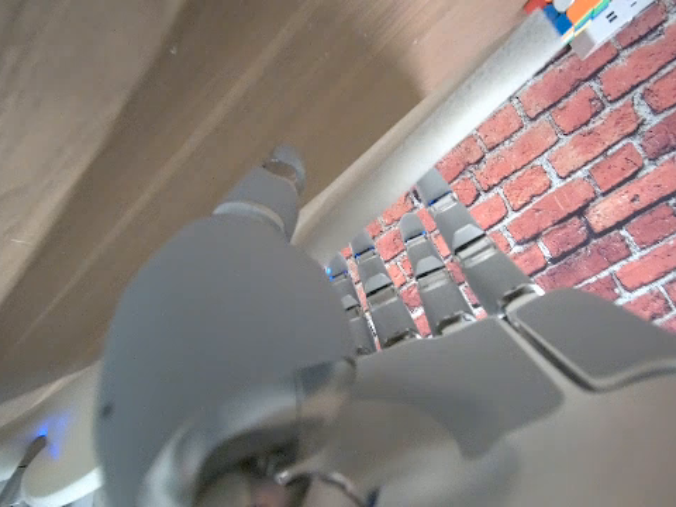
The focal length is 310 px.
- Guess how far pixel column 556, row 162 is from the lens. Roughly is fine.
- The image puts pixel column 556, row 162 at a depth of 652 mm.
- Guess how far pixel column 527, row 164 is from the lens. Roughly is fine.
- The image puts pixel column 527, row 164 at a depth of 675 mm.
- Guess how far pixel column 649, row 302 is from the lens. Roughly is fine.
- The image puts pixel column 649, row 302 at a depth of 614 mm.
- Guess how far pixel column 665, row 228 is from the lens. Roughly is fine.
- The image puts pixel column 665, row 228 at a depth of 594 mm.
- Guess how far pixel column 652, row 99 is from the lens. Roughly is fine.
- The image puts pixel column 652, row 99 at a depth of 578 mm.
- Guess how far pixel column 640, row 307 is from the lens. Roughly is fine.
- The image puts pixel column 640, row 307 at a depth of 622 mm.
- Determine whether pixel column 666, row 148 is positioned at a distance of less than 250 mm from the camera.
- No.
